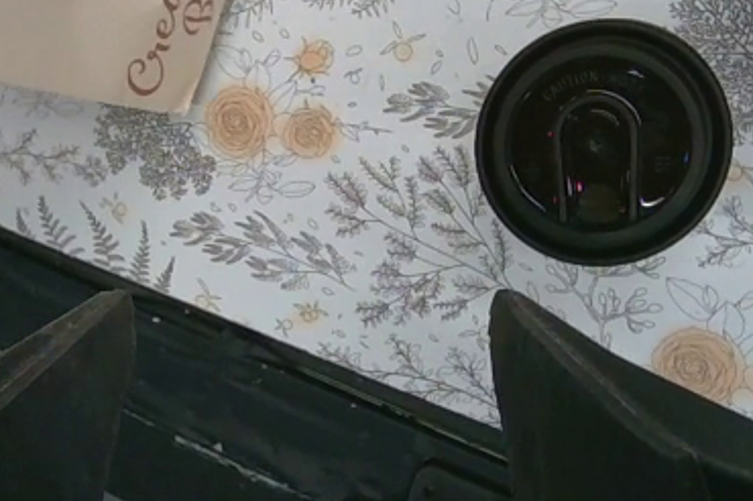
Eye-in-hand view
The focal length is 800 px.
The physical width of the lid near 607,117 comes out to 8.6 cm.
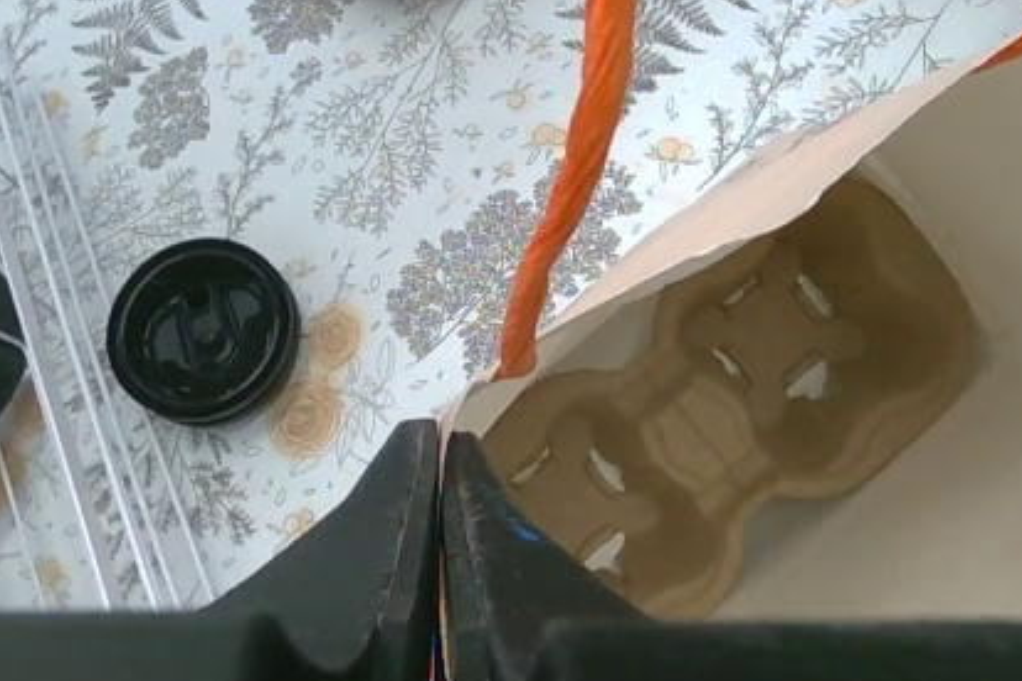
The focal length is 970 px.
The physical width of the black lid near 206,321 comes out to 8.8 cm.
